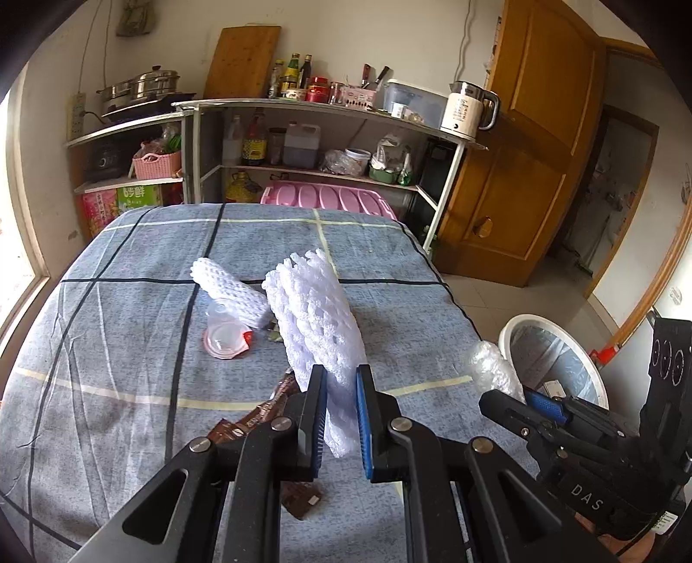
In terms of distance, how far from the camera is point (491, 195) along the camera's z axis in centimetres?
109.8

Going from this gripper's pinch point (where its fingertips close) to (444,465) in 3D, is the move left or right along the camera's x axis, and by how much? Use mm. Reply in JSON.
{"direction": "right", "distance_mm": 28}

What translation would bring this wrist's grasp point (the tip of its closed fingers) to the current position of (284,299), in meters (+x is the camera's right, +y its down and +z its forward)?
(-0.030, -0.037, 0.004)

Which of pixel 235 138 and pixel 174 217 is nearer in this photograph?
pixel 174 217

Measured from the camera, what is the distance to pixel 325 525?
5.13 inches

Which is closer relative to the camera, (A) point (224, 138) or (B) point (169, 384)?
(B) point (169, 384)

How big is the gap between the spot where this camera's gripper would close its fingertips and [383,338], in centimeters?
14.7

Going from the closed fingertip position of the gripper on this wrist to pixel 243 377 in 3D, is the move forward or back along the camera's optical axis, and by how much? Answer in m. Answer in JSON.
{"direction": "forward", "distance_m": 0.080}

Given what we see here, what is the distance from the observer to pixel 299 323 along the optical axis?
128 mm

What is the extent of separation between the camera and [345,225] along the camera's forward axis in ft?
1.460

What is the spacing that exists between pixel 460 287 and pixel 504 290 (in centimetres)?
37.9

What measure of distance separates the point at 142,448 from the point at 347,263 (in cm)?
32.2

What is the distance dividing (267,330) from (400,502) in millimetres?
194

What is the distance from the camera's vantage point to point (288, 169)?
1108 millimetres

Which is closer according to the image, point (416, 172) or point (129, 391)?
point (129, 391)

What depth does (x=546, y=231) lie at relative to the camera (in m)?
1.206

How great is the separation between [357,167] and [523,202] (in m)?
0.903

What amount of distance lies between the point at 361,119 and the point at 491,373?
1.380 metres

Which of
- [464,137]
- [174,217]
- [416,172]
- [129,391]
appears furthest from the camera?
[416,172]

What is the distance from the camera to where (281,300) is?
0.133 meters

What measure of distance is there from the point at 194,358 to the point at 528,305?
1.748 metres

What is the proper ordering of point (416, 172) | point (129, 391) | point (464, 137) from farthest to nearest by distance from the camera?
point (416, 172), point (464, 137), point (129, 391)

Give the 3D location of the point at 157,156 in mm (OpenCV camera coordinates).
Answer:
(-701, -553, 704)

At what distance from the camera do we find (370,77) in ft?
3.116

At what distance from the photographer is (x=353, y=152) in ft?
3.780

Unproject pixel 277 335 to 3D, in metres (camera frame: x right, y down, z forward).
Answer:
(-0.063, 0.031, 0.249)

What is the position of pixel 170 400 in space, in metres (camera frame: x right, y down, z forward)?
(-0.142, 0.080, 0.175)
